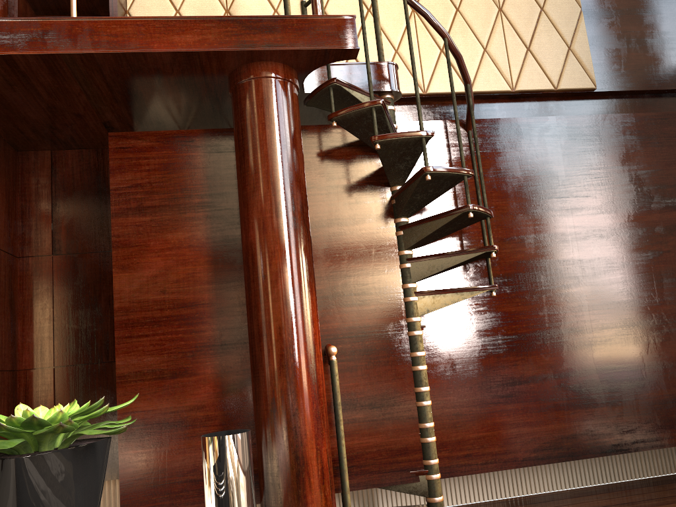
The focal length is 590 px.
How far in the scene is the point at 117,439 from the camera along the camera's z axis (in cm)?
310

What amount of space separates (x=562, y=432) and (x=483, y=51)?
7.98ft

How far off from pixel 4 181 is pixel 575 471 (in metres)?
3.59

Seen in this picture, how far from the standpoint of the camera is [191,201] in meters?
2.83

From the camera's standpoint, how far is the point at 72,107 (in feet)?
9.33

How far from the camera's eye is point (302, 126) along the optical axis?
298 centimetres

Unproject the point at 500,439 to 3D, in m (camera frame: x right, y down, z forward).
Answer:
(0.78, 0.90, 2.83)

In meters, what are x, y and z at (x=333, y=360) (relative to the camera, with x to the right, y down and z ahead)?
(-0.02, 0.48, 2.61)

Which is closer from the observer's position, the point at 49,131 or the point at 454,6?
the point at 49,131

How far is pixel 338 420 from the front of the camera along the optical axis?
8.40 ft

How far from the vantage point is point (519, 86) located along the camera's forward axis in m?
3.85

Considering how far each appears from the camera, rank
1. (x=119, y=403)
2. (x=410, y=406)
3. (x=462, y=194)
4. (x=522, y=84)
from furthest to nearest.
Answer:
(x=522, y=84)
(x=462, y=194)
(x=410, y=406)
(x=119, y=403)

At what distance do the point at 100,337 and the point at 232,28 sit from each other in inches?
70.2

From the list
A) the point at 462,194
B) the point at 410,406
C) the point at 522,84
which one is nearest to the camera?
the point at 410,406

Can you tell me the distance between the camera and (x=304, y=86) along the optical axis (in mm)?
2957

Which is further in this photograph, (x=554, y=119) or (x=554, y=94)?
(x=554, y=94)

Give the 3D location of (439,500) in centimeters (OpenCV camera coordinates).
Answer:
(47, 114, 271)

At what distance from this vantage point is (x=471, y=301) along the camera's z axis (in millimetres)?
2936

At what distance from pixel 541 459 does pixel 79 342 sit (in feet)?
8.06

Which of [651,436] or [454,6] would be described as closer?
[651,436]

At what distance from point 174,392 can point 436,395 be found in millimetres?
1226

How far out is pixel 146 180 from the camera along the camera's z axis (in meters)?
2.82

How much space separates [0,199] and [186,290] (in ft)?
3.81
